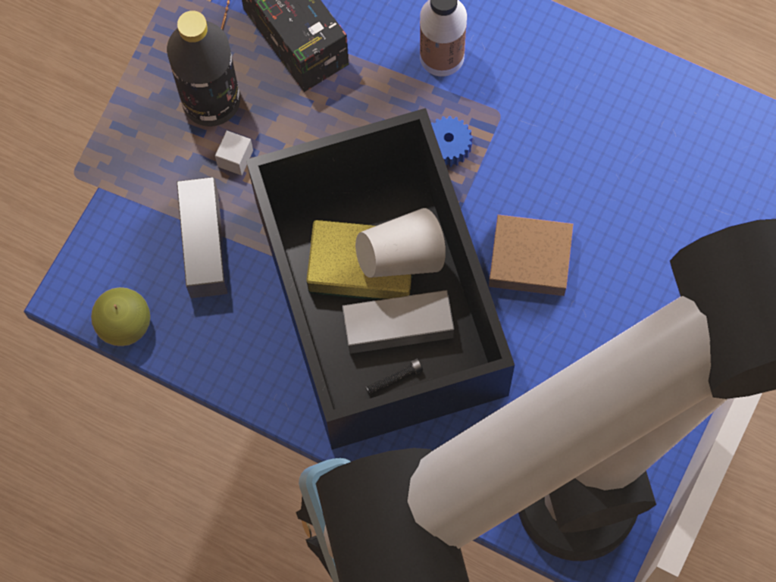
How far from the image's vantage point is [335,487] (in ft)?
4.447

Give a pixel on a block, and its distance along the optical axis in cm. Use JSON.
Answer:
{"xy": [398, 321], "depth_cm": 190.5}

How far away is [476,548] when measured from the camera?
272.6 cm

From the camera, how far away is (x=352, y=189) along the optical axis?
6.527ft

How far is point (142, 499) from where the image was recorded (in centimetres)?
275.7

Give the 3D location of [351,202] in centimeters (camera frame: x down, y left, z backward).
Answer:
(-9.9, 4.1, -198.4)

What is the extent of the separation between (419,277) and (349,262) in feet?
0.279

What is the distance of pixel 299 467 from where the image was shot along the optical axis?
2.770 metres

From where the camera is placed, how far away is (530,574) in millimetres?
2712

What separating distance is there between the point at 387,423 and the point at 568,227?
300mm

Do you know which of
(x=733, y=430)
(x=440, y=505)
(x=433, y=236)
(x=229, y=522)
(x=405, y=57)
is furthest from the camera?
(x=229, y=522)

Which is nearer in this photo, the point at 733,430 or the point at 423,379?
the point at 733,430

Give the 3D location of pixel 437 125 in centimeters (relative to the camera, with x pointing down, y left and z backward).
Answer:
(-18.6, -5.6, -199.1)

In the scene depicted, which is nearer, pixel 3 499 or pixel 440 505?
pixel 440 505

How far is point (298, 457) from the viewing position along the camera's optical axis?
277.5 centimetres

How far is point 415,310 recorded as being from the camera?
190.9 centimetres

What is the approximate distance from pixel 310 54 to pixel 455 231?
268 millimetres

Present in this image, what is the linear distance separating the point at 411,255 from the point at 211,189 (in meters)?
0.246

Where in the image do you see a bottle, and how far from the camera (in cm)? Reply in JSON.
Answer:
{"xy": [203, 70], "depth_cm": 189.2}
